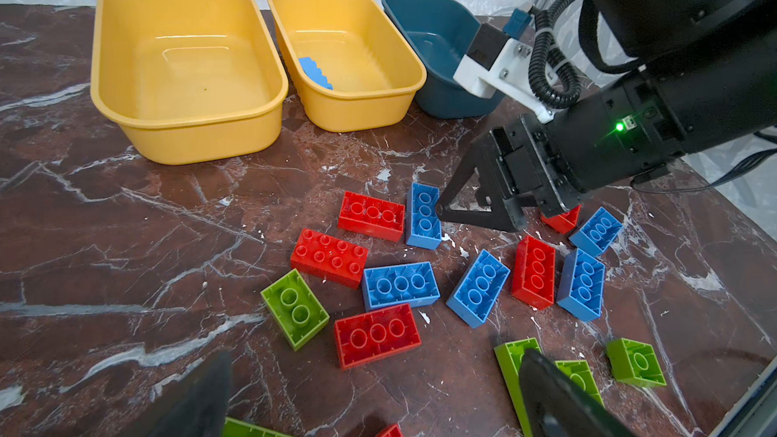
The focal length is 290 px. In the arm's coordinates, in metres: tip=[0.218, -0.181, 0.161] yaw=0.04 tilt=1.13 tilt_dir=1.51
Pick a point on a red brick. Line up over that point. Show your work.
Red brick: at (376, 334)
Spot straight below the gripper: (325, 411)
Gap right in the image ≈ 0.035 m
Gap up in the image ≈ 0.048 m
Image right, in the arm's axes = (cos(yaw), sin(yaw)) = (cos(0.04), sin(0.04)) = (0.999, 0.040)
Image up, in the arm's axes = (-sin(yaw), cos(yaw)) = (-0.040, 0.999)
Move = gap right · image right + gap up · image up = 0.035 · (0.999, 0.040) + 0.048 · (-0.040, 0.999) = (0.033, 0.049) m
New position = tip + move = (0.218, -0.181) + (0.033, 0.049) = (0.251, -0.132) m
Distance to move = √(0.033² + 0.049²) = 0.059 m
Lined up before the move (within 0.02 m)? 0.059 ≥ 0.02, so no
